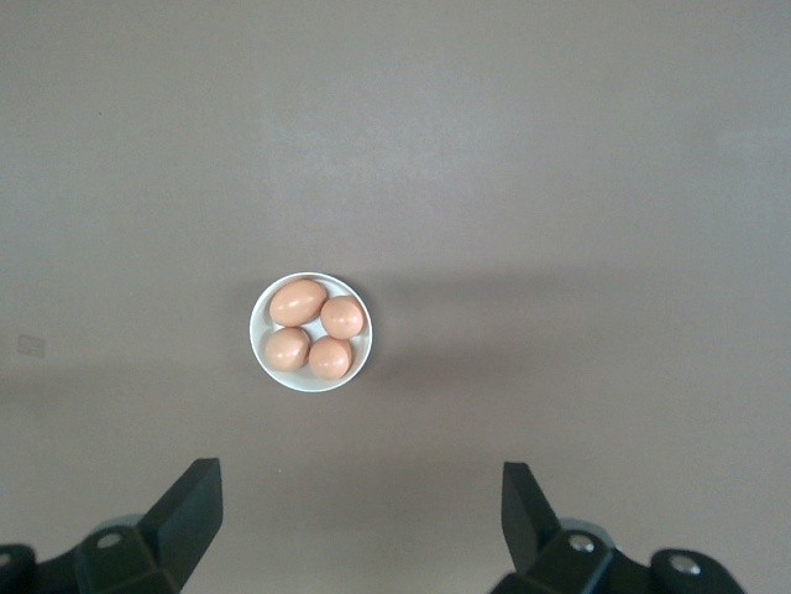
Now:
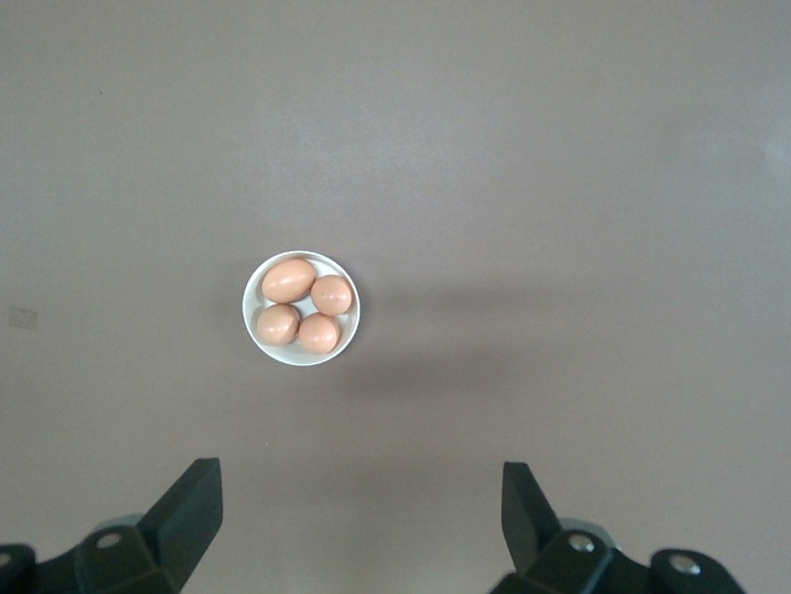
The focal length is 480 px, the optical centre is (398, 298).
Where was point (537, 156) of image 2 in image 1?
[558, 162]
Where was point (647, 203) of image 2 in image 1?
[680, 209]
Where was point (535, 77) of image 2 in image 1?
[555, 77]
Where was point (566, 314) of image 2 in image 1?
[594, 331]
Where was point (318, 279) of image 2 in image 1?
[327, 300]
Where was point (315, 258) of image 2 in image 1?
[324, 278]
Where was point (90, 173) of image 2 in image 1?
[93, 196]
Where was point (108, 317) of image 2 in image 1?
[115, 343]
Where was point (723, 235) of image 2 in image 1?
[767, 241]
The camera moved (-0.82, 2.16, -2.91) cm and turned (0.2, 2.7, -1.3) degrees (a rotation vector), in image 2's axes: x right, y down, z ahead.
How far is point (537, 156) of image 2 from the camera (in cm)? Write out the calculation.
Same point in image 1: (558, 162)
Lens distortion: small
With the camera's turn undone = (558, 162) rotated by (-0.2, -2.7, 1.3) degrees = (536, 169)
Disparity in y = 169 - 156 = 13 px
Pixels from centre = 169 - 298 = -129 px
Depth = (focal length · move down - pixels from centre · move ahead) / disparity = (480 · 2.16 - (-129) · (-2.91)) / 13 = (1036.8 - 375.39) / 13 = 661.41 / 13 = 50.9 cm
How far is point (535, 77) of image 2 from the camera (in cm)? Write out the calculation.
Same point in image 1: (555, 77)
Lens distortion: small
With the camera's turn undone = (555, 77) rotated by (-0.2, -2.7, 1.3) degrees = (535, 85)
Disparity in y = 85 - 77 = 8 px, too small to triangulate
Estimated depth ≈ 49.6 cm
